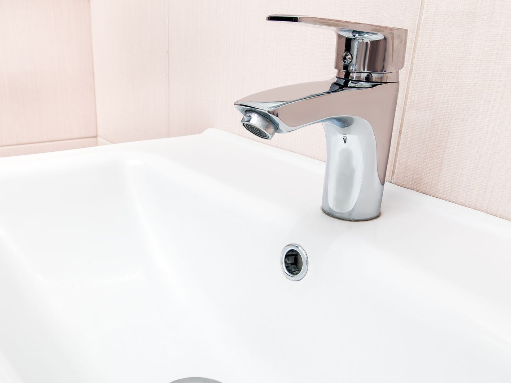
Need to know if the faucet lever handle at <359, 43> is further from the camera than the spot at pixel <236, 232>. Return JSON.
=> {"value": false}
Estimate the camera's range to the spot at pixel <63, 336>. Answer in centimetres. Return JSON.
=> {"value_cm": 53.5}
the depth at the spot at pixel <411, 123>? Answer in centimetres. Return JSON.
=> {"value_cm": 53.4}
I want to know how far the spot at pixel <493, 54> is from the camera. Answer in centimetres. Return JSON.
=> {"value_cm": 47.0}
